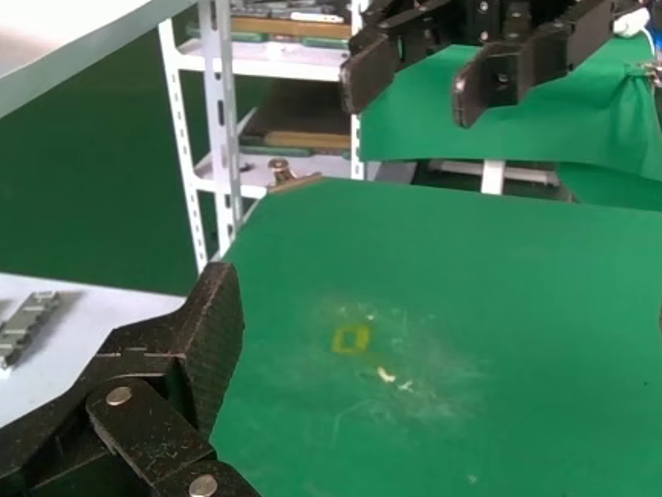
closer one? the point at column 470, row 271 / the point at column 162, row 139 the point at column 470, row 271
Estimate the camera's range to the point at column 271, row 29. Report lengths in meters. 1.72 m
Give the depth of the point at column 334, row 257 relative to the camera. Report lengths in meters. 0.70 m
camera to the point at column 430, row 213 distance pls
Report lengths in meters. 0.78 m
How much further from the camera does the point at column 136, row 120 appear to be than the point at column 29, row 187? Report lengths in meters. 0.48 m
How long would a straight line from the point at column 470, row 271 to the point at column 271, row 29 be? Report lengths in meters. 1.23 m
